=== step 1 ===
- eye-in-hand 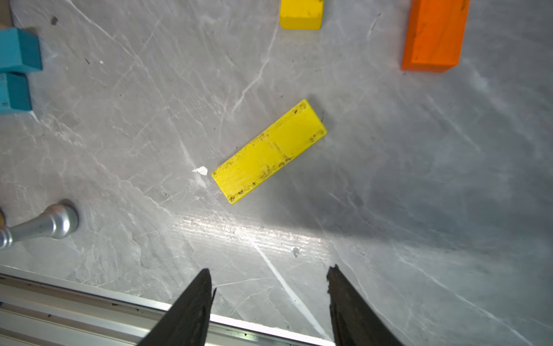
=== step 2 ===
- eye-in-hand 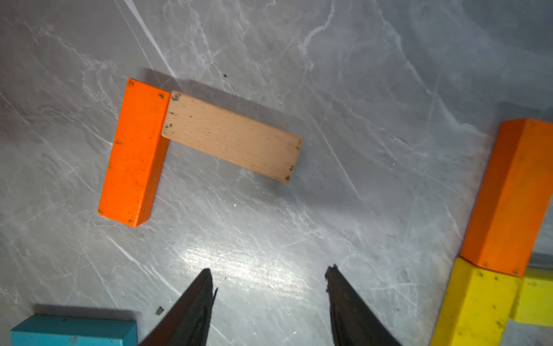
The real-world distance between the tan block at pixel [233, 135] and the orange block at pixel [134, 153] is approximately 2.6 inches.
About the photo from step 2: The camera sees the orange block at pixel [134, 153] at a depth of 5.1 inches.
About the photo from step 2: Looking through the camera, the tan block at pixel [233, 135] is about 4.9 inches away.
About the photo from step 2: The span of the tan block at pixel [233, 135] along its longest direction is 3.5 inches.
